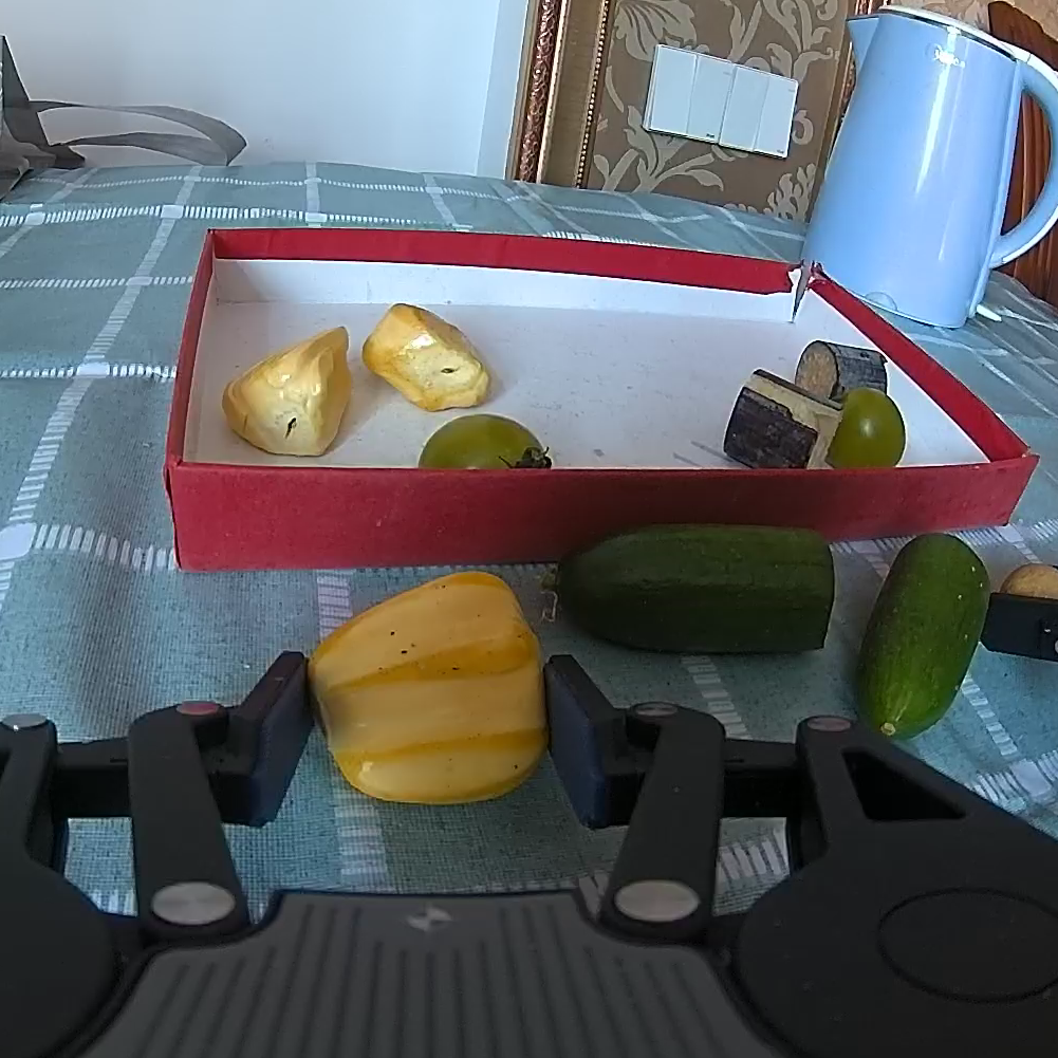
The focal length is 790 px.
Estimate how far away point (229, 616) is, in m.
0.190
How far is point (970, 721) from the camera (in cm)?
18.0
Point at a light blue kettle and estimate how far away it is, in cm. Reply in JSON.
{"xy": [908, 215], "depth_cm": 47.9}
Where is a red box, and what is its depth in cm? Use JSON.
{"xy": [244, 509], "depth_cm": 19.0}
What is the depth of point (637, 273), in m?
0.380
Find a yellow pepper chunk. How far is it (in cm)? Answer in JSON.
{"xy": [426, 691], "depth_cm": 14.0}
